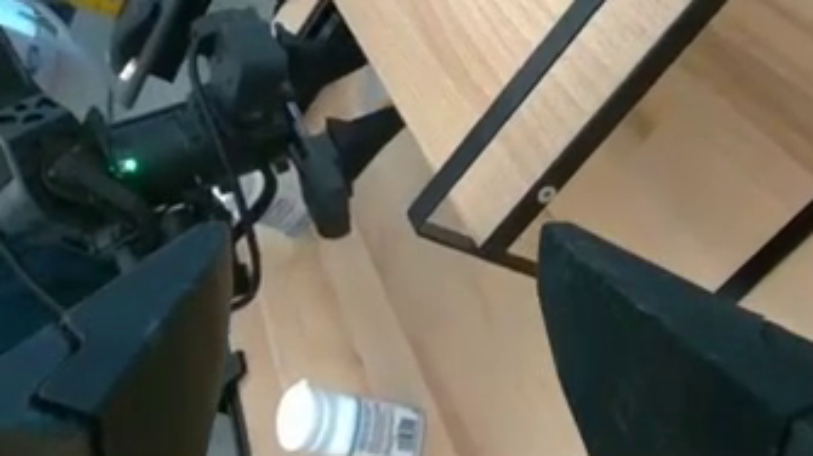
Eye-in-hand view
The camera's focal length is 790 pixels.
[INFO] the white bottle seen at 333,425 forward offset from the fingertips along the approach axis: 27.7 centimeters.
[INFO] the white bottle seen at 333,425 above/below tool axis (wrist cam): 27.9 centimeters down.
